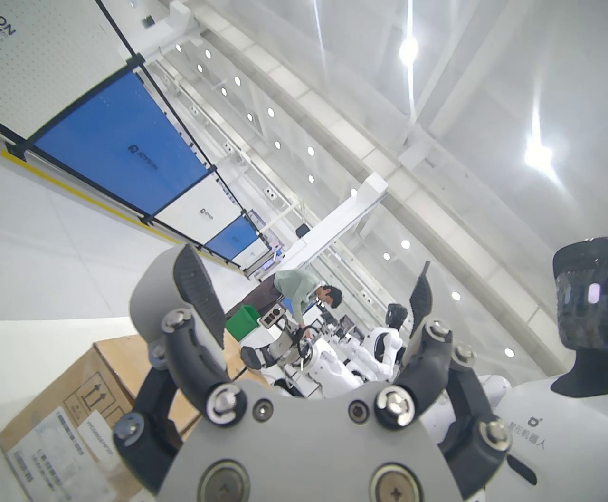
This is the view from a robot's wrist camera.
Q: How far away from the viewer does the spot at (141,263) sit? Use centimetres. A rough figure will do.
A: 211 cm
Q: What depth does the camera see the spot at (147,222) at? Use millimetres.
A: 2850 mm
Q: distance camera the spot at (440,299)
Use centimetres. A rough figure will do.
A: 10 cm
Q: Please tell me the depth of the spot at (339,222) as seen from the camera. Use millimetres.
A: 4830 mm
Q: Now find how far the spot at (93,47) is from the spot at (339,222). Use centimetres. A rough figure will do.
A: 412 cm
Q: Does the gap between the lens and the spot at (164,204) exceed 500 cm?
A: nope
